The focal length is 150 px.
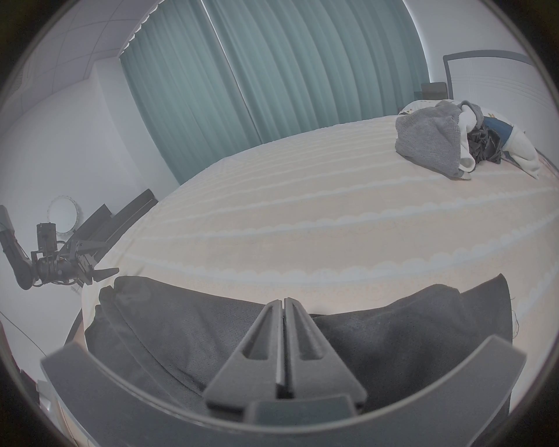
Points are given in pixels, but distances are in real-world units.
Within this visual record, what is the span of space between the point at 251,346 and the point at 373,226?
0.17 metres

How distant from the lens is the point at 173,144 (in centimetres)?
169.7

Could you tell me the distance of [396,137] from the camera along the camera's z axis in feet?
1.19

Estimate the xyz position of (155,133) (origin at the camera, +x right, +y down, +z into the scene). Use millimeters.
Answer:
(-1794, -1296, 1585)

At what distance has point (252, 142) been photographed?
4.892ft

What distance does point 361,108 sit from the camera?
1020mm

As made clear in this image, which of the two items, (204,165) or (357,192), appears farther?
(204,165)

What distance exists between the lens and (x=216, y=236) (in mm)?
258

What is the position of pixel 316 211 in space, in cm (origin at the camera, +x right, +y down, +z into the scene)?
(5.3, -1.7, 21.6)

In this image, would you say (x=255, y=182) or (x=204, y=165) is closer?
(x=255, y=182)

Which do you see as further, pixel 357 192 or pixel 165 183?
pixel 165 183

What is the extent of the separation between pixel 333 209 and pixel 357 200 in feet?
0.13

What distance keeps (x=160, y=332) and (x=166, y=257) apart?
0.17m

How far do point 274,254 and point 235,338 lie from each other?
0.10 meters

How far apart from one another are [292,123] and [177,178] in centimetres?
198.8

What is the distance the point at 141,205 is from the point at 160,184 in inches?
17.37

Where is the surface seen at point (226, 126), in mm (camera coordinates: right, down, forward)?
(-582, -1054, 1426)

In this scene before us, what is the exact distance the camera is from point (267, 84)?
1.07 metres

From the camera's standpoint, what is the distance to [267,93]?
1.13 meters

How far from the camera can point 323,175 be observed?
300 millimetres

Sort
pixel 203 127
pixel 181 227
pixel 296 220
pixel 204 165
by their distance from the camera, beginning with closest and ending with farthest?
pixel 296 220 → pixel 181 227 → pixel 203 127 → pixel 204 165

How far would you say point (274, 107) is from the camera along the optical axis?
120.1cm

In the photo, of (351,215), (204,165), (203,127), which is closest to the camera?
(351,215)
